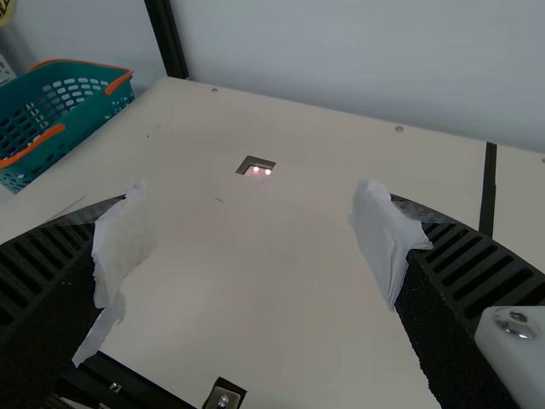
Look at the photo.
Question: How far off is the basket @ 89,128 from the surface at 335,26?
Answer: Looks like 22.3 in.

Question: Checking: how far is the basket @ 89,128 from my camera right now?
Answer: 28.9 in.

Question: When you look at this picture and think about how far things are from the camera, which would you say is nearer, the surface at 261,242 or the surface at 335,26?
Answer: The nearer one is the surface at 261,242.

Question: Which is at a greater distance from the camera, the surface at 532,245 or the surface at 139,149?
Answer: The surface at 139,149 is further.

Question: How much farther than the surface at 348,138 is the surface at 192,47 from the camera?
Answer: By about 6.8 in.

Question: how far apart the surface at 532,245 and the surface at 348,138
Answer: Around 13.7 in.

